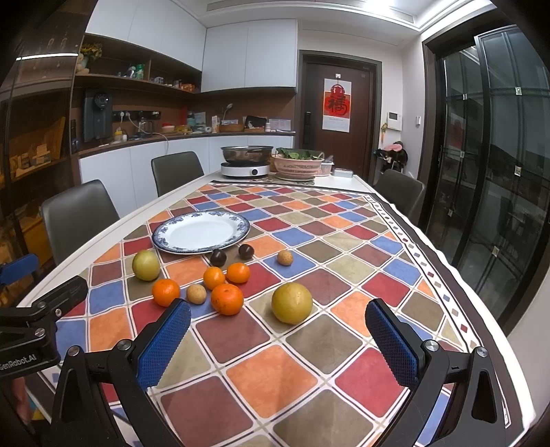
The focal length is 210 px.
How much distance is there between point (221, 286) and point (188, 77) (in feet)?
8.27

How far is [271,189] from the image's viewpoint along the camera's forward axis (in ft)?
2.64

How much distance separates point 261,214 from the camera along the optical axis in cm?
55.9

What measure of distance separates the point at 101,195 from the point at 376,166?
252.8cm

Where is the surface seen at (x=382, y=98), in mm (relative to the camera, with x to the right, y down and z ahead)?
(1194, -1591, 1831)

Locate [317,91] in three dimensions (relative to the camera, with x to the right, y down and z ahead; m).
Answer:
(0.471, -1.724, 2.066)

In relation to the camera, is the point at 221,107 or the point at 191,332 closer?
the point at 191,332

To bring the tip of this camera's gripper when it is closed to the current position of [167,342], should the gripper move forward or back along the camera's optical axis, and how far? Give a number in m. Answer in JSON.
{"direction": "back", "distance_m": 0.051}

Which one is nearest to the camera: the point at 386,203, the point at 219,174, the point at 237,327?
the point at 237,327

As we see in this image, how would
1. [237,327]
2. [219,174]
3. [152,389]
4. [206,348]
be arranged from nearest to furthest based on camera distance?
[152,389], [206,348], [237,327], [219,174]

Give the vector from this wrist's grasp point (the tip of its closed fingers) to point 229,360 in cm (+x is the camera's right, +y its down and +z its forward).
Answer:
(-5.3, 9.3, 6.3)

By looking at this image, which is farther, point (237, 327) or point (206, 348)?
point (237, 327)

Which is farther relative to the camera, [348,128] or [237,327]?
[348,128]

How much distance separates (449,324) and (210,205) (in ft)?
2.15

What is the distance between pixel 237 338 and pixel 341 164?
8.402 feet

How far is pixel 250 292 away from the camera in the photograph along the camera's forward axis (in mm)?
292

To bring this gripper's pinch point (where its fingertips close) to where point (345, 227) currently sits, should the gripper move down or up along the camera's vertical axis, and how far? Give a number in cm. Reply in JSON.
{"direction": "up", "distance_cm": 6.0}

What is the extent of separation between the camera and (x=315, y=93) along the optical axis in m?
2.08

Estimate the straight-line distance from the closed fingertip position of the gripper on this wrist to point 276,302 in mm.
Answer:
112

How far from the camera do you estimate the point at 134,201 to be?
1.09 meters

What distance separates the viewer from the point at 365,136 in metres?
2.22

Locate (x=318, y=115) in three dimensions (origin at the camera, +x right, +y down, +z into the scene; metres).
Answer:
(0.483, -1.441, 2.197)

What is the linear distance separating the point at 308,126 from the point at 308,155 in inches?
61.22

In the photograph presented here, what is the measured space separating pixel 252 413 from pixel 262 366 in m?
0.06

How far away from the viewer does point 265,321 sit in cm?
24.5

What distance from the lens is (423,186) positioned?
65.4 cm

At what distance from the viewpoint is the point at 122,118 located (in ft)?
3.76
